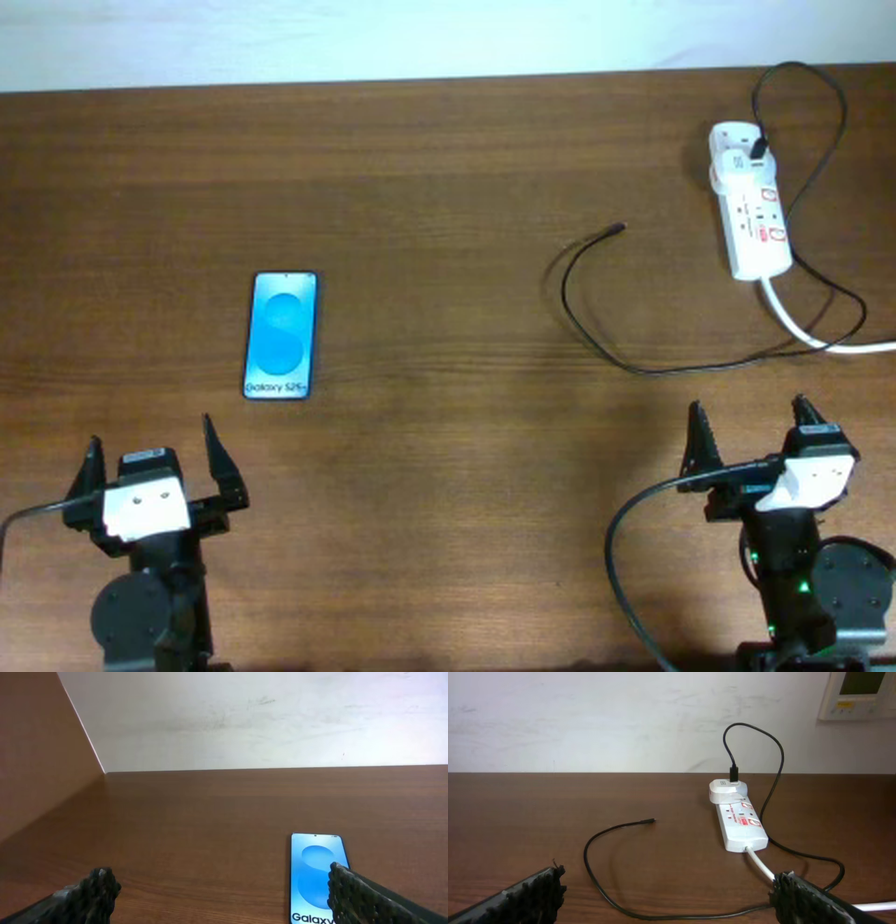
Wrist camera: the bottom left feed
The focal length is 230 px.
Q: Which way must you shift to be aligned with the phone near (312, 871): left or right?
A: Right.
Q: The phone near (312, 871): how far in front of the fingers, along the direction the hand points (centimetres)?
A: 15.1 centimetres.
